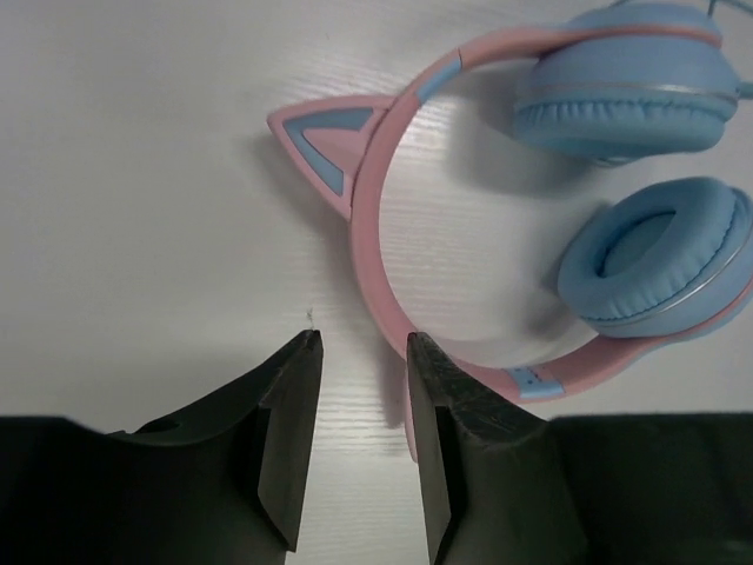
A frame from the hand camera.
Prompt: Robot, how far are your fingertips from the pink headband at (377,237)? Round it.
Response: Approximately 6 cm.

